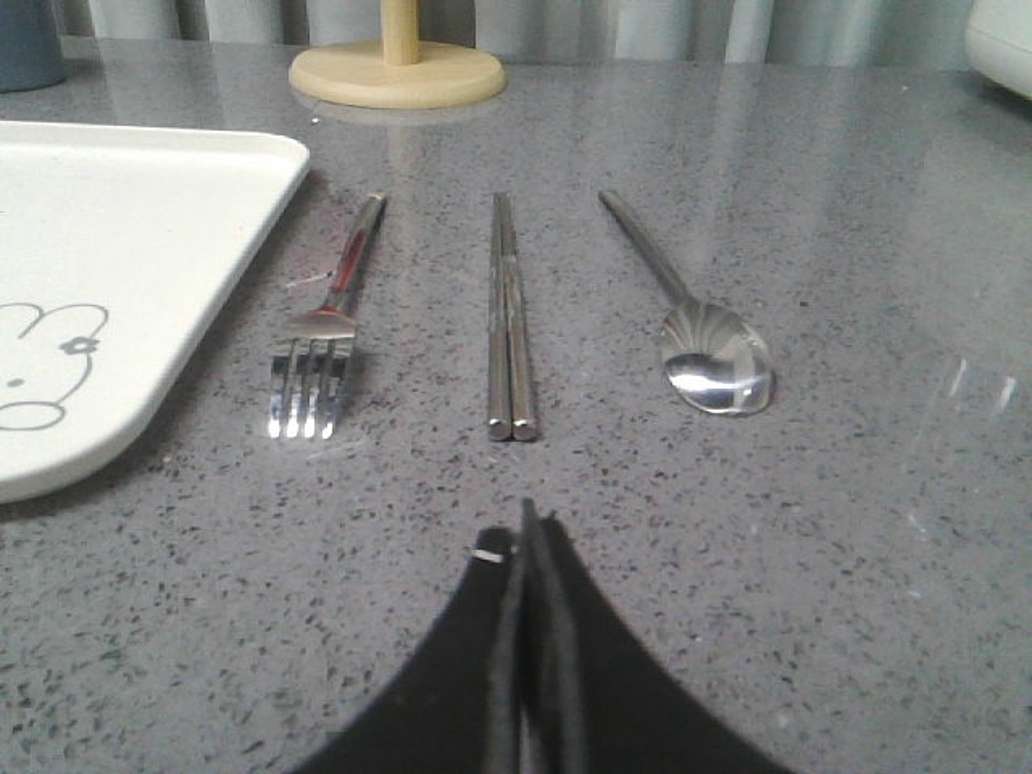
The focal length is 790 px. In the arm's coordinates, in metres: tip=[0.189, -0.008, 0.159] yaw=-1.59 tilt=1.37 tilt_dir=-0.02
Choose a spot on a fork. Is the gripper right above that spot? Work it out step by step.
Fork: pixel (326, 331)
Spot straight below the gripper: below the picture
Offset right in the picture ~ -0.062 m
Offset up in the picture ~ 0.135 m
Picture right, in the arm's axes = (cos(yaw), sin(yaw)) = (cos(-1.59), sin(-1.59)) = (-0.019, -1.000)
Picture up, in the arm's axes = (-sin(yaw), cos(yaw)) = (1.000, -0.019)
Move = offset right * picture right + offset up * picture up = -0.062 * (-0.019, -1.000) + 0.135 * (1.000, -0.019) = (0.136, 0.059) m
New position = tip + move = (0.189, -0.008) + (0.136, 0.059) = (0.325, 0.051) m
Distance to move = sqrt(0.136**2 + 0.059**2) = 0.148 m
Lined up (within 0.02 m)? 0.148 >= 0.02, so no
